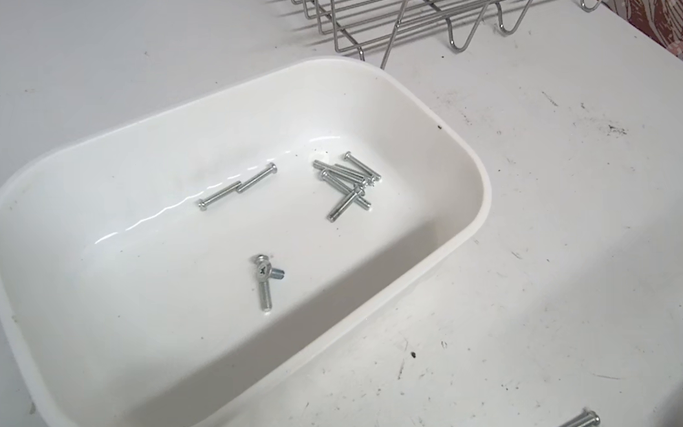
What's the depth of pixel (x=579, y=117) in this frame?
16 inches.
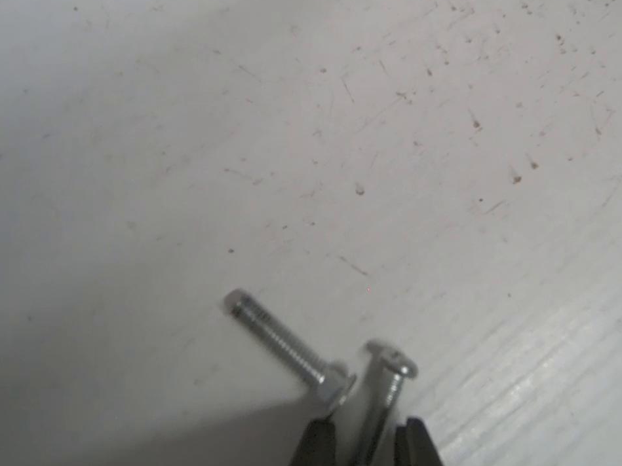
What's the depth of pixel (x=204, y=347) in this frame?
4 inches.
